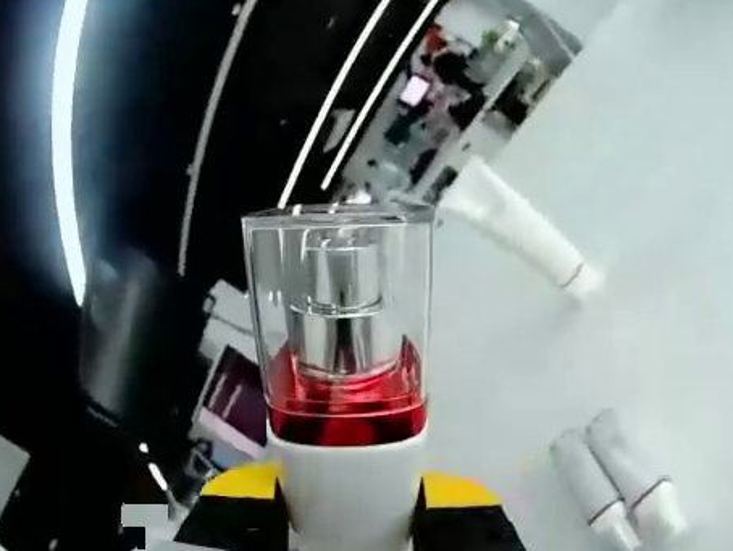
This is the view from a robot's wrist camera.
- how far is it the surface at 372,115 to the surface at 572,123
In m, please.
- approx. 3.756 meters
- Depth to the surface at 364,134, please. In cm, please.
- approx. 403.2 centimeters
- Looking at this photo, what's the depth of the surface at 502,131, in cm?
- approx. 219.2 centimeters
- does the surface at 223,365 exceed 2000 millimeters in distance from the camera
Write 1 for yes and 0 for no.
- 0
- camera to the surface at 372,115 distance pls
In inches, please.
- approx. 154.6 inches
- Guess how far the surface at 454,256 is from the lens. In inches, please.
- approx. 34.9 inches
